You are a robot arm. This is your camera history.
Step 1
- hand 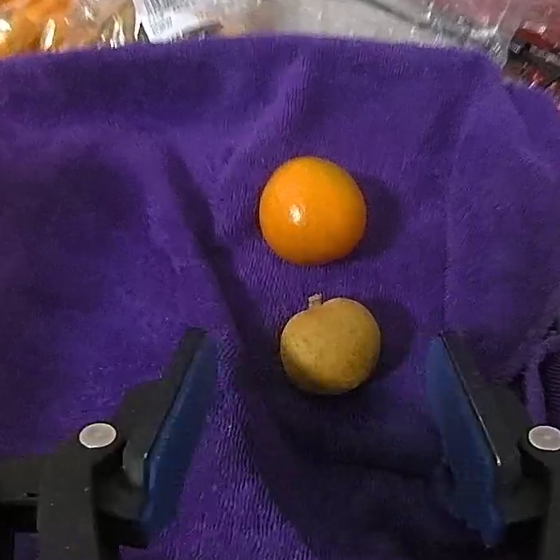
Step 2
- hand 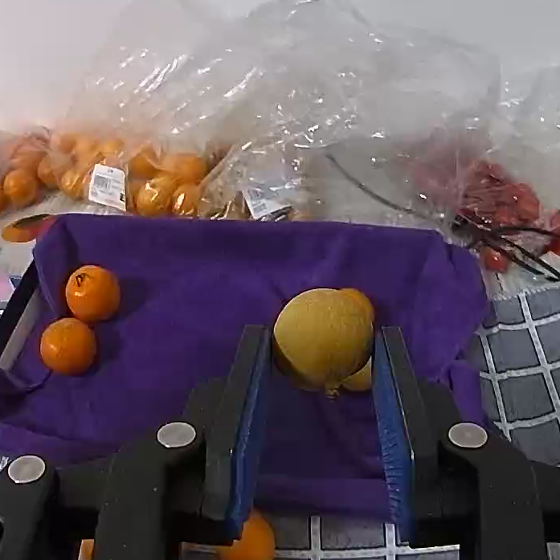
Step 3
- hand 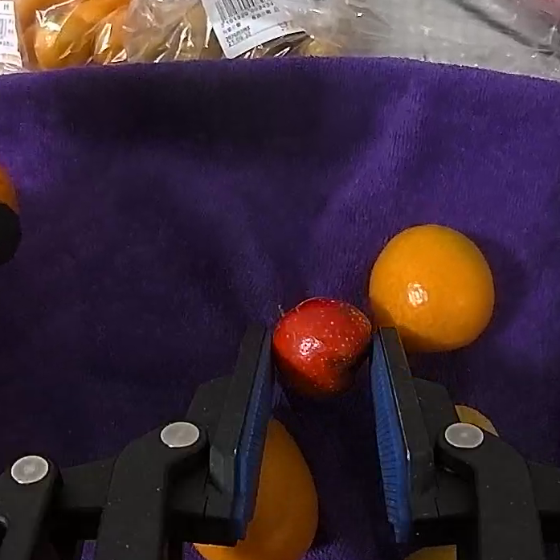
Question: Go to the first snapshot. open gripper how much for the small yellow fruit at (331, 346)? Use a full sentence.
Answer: A grasp on the small yellow fruit at (331, 346) requires a jaw opening of about 2.8 centimeters.

